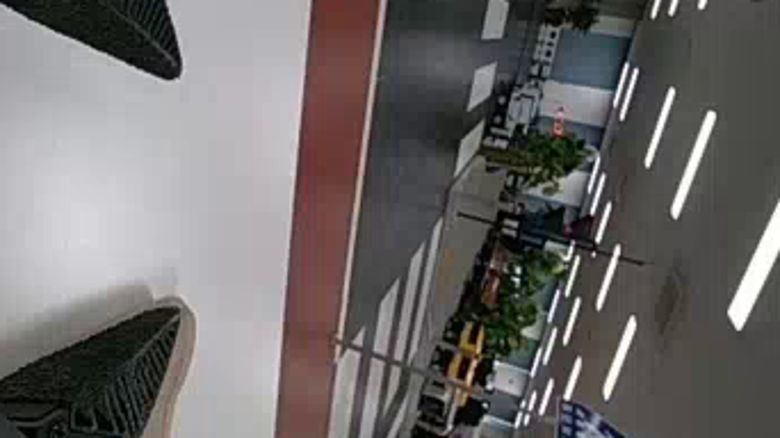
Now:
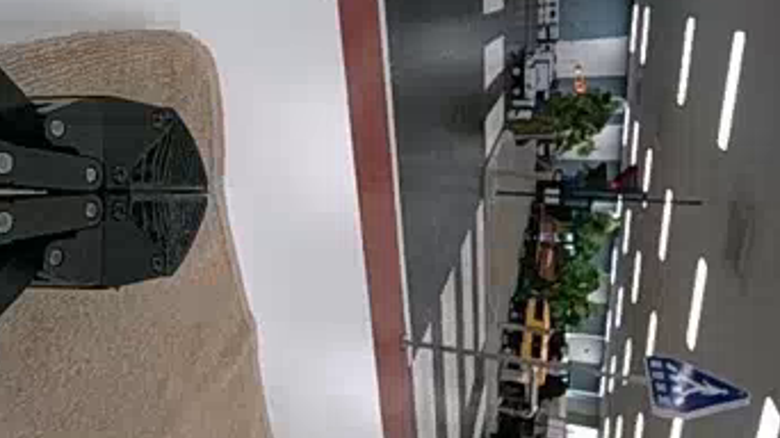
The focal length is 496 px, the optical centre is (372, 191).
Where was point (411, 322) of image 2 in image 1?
[345, 322]
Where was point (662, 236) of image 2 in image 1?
[603, 287]
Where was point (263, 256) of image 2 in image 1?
[177, 243]
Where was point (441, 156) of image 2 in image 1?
[410, 167]
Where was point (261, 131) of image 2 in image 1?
[200, 123]
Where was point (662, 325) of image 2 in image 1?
[584, 371]
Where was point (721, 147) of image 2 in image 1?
[673, 215]
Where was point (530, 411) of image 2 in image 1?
[445, 429]
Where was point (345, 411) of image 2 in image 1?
[237, 404]
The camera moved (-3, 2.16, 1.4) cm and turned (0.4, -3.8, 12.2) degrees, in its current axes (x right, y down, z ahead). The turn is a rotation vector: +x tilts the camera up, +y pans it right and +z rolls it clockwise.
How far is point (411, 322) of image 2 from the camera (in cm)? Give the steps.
In image 1: (345, 322)
Lens distortion: small
Corrected for the turn = (345, 322) rotated by (-0.4, 3.8, -12.2) degrees = (406, 325)
Disparity in x = 406 − 411 = -5 px, too small to triangulate
Depth by eye ≈ 380.4 cm
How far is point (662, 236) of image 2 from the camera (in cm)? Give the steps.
In image 1: (603, 287)
Lens distortion: small
Corrected for the turn = (603, 287) rotated by (-0.4, 3.8, -12.2) degrees = (661, 238)
Disparity in y = 238 − 236 = 2 px, too small to triangulate
Depth by eye ≈ 802.8 cm
